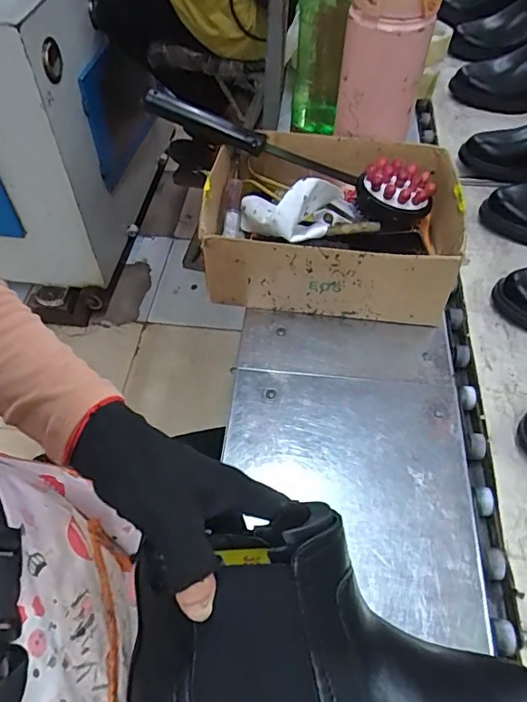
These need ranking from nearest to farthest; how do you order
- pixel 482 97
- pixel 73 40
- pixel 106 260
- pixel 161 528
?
pixel 161 528 → pixel 482 97 → pixel 73 40 → pixel 106 260

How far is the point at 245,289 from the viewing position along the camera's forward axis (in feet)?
1.85

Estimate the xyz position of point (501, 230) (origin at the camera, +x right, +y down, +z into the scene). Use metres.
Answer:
(0.331, -0.168, 0.704)

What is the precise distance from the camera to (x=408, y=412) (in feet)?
1.68

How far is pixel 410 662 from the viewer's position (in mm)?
312

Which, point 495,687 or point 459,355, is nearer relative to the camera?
point 495,687

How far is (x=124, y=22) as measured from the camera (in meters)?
1.27

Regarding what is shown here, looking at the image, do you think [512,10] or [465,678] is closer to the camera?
[465,678]

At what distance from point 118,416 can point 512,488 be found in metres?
0.39

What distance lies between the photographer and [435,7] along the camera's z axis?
21.24 inches

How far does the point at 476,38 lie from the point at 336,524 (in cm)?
109.9

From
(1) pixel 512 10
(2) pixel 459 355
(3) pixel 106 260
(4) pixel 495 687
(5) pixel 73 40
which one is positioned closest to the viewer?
(4) pixel 495 687

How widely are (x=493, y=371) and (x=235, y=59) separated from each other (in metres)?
0.89

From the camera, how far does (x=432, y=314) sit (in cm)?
55.8

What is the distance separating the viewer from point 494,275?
65.0 centimetres

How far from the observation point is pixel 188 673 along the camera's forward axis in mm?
281

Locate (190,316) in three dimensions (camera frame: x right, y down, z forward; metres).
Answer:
(-0.219, -0.105, 1.521)

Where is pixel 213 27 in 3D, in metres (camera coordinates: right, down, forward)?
(-0.103, -0.662, 1.035)

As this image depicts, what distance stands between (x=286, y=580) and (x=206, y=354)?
124.3cm

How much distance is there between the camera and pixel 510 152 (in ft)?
2.51

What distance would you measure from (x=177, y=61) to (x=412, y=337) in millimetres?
958

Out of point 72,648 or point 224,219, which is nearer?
point 72,648

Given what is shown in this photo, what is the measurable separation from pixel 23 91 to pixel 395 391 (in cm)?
98.0
